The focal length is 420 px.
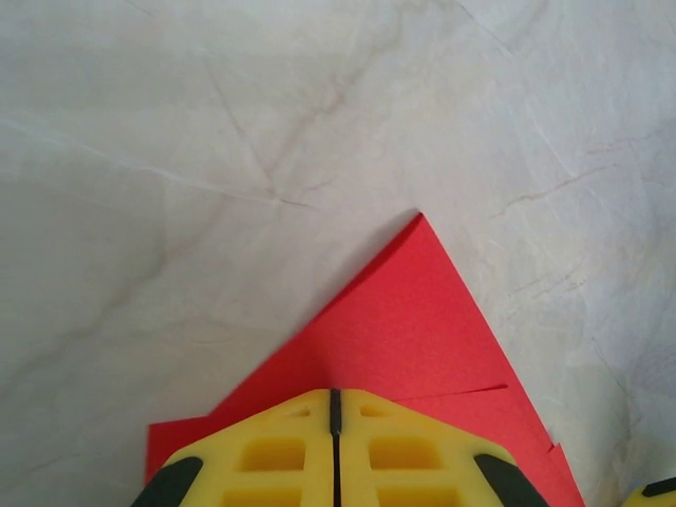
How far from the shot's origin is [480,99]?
112mm

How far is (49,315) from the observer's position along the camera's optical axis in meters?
0.066

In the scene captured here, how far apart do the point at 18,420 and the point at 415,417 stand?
6.6 centimetres

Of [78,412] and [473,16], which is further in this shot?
[473,16]

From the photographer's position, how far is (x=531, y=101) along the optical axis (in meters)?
0.124

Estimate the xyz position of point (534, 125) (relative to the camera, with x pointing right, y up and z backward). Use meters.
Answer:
(0.062, 0.039, -0.125)

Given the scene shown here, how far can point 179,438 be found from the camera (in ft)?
0.256

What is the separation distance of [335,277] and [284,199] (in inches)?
0.83

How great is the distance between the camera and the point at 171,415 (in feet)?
0.253

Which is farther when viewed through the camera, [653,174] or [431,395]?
[653,174]

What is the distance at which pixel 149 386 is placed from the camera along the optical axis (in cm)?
7.5

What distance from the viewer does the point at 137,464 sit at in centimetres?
7.5

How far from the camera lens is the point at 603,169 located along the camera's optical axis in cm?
14.7

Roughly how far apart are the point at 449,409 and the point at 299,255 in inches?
2.53

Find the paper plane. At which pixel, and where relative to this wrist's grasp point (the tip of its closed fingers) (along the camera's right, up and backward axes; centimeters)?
(408, 322), offset (1.8, 1.8, -1.2)

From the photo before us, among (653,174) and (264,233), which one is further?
(653,174)

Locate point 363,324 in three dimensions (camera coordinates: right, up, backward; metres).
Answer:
(0.008, -0.016, -0.098)

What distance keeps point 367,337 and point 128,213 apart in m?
0.058
